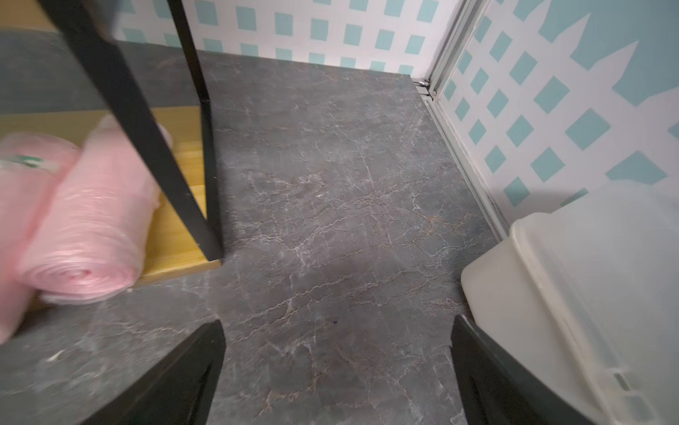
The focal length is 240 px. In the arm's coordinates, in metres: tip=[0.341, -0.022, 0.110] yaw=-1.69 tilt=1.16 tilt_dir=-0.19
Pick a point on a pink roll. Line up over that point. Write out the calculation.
Pink roll: pixel (83, 259)
Spot straight below the gripper: (314, 374)
Error right in the image ≈ -0.141 m
Error up in the image ≈ 0.042 m
Image right, in the arm's axes = (cos(yaw), sin(yaw)) = (cos(-1.69), sin(-1.69)) = (-0.119, -0.993)
Image up, in the arm's axes = (-sin(yaw), cos(yaw)) = (0.993, -0.119)
Move = error right · image right + error up · image up = -0.141 · (-0.119, -0.993) + 0.042 · (0.993, -0.119) = (0.058, 0.135) m
Target = tip + move = (0.341, -0.022) + (0.058, 0.135) = (0.399, 0.113) m
Length of the move = √(0.058² + 0.135²) = 0.147 m
Already lined up (within 0.02 m)? 0.147 ≥ 0.02, so no
